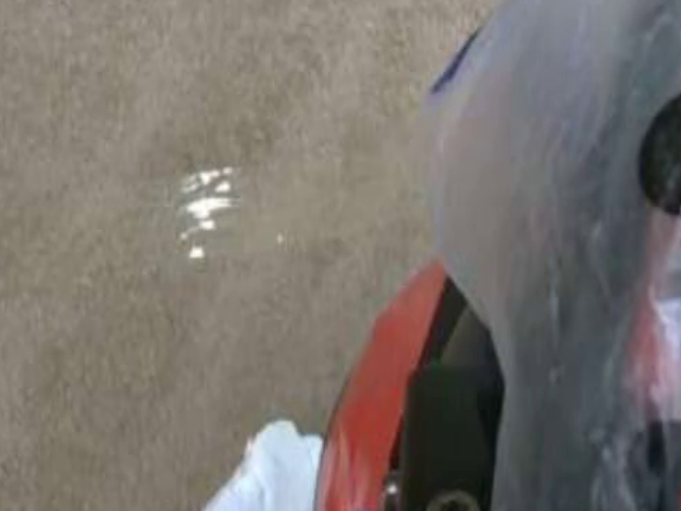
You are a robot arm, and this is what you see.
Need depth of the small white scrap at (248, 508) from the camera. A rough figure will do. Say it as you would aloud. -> Three hundred ninety-eight millimetres
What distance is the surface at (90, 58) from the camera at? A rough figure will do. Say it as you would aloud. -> Four hundred sixty-three millimetres
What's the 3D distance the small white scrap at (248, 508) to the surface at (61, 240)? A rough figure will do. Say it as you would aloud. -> One hundred sixty-three millimetres
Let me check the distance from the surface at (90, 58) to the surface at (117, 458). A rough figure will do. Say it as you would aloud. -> One hundred eighty-six millimetres
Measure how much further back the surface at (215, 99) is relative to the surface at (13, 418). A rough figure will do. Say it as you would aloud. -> Sixty-eight millimetres
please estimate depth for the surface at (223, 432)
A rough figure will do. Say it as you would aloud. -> Four hundred thirty-four millimetres
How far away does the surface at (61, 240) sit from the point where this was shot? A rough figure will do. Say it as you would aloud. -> Four hundred thirty-six millimetres
